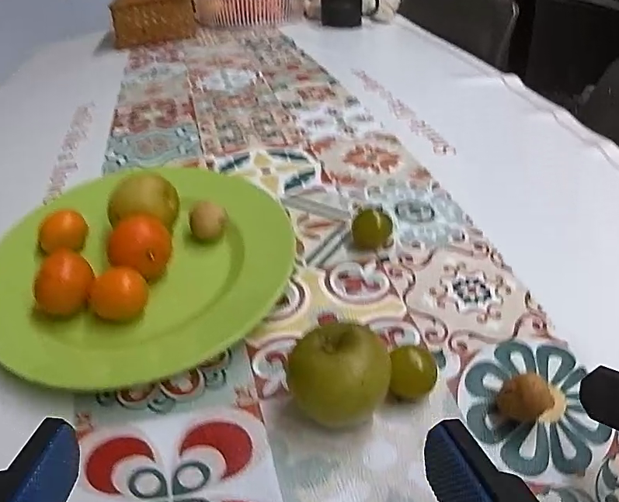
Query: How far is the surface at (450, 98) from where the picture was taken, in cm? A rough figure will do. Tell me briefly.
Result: The z-distance from the camera to the surface at (450, 98) is 58 cm.
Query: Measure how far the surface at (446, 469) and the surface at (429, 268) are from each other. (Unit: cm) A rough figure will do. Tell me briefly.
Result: The distance from the surface at (446, 469) to the surface at (429, 268) is 23 cm.
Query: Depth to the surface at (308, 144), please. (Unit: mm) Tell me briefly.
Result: Relative to the camera, the surface at (308, 144) sits at a depth of 457 mm.
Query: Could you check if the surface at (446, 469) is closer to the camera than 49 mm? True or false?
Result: False.
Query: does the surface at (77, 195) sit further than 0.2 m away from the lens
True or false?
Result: True.
